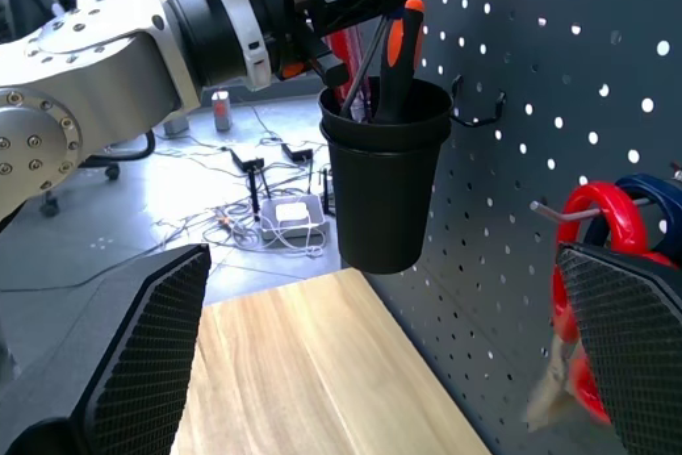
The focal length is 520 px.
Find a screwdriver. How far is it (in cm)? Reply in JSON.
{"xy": [404, 41], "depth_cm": 28.6}
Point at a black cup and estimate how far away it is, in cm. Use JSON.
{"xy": [383, 162], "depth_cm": 29.6}
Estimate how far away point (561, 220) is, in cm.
20.7
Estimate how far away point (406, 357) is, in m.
0.51
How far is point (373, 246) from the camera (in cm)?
33.4
